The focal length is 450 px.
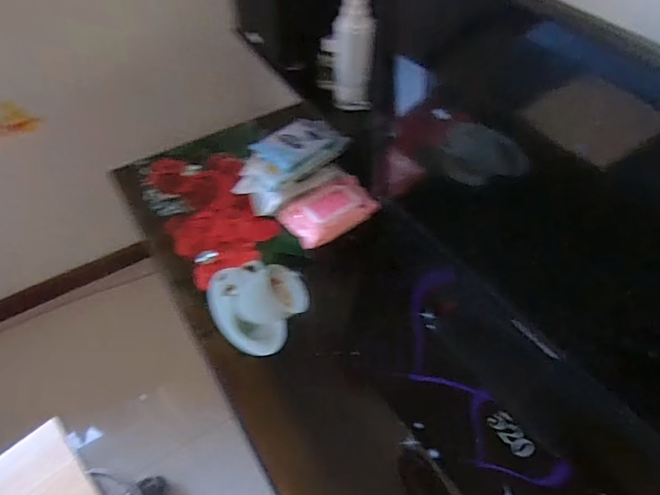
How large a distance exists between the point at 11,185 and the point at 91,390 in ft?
4.100

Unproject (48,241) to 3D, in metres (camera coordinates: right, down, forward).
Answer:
(-1.027, -0.021, 1.645)

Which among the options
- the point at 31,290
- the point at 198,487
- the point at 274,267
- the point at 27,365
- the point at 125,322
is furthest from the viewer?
the point at 125,322

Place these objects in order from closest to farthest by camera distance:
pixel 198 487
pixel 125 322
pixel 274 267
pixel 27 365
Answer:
pixel 274 267 → pixel 198 487 → pixel 27 365 → pixel 125 322

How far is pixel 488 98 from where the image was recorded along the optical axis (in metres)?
0.880

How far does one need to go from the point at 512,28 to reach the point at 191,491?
4.349 ft

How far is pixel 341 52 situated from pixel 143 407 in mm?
2448

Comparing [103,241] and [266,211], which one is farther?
[103,241]

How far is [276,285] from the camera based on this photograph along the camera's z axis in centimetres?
74.0

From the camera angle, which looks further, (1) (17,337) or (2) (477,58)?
(1) (17,337)

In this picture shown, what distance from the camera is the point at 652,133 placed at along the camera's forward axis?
676 millimetres

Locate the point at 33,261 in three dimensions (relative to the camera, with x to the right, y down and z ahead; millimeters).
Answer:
(-1066, 52, 1625)

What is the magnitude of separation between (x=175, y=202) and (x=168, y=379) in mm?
2073

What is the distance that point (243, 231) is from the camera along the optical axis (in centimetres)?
80.8

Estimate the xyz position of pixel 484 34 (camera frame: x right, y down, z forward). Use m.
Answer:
(0.291, -0.400, 0.848)

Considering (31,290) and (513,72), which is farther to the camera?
(31,290)

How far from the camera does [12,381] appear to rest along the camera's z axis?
186.6 centimetres

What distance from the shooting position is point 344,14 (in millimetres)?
597

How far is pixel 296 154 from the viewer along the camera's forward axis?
773mm

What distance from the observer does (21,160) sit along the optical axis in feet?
4.693

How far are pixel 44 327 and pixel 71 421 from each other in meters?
0.604

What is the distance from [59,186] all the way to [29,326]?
64.5 centimetres

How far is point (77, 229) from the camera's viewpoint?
5.700 ft
